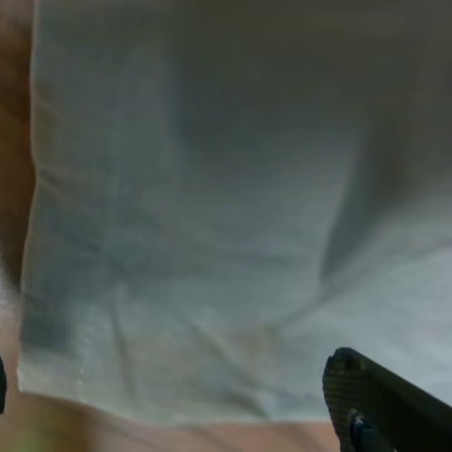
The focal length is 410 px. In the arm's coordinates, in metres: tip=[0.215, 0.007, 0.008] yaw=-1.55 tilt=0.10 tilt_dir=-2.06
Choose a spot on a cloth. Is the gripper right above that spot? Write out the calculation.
Cloth: pixel (298, 206)
Where the gripper would land: (156, 304)
Offset right in the picture ≈ 0.037 m
Offset up in the picture ≈ 0.030 m
Picture right, in the arm's axes = (cos(yaw), sin(yaw)) = (cos(-1.55), sin(-1.55)) = (0.021, -1.000)
Picture up, in the arm's axes = (-sin(yaw), cos(yaw)) = (1.000, 0.021)
Move = offset right × picture right + offset up × picture up = 0.037 × (0.021, -1.000) + 0.030 × (1.000, 0.021) = (0.031, -0.036) m
New position = tip + move = (0.215, 0.007) + (0.031, -0.036) = (0.246, -0.029) m
Length of the move = √(0.031² + (-0.036)²) = 0.048 m
Lined up (within 0.02 m)? 0.048 ≥ 0.02, so no
